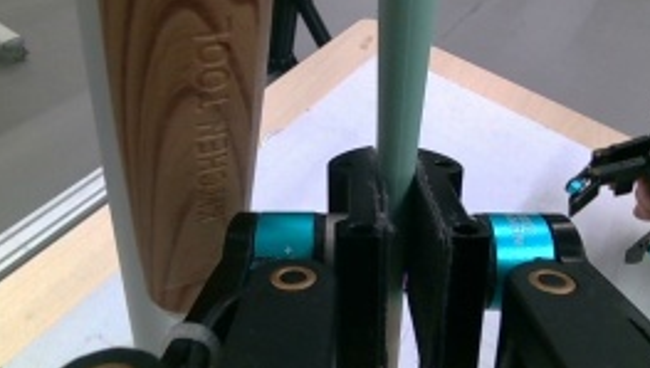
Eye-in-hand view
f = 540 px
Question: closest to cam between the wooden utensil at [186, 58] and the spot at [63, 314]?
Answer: It's the wooden utensil at [186, 58].

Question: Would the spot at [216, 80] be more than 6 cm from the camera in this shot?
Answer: Yep.

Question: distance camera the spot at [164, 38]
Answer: Its depth is about 0.068 m.

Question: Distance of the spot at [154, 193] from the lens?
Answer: Close to 0.088 m.

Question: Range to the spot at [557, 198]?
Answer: Maybe 0.614 m.

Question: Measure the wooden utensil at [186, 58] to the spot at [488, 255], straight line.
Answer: Somewhere around 0.051 m.

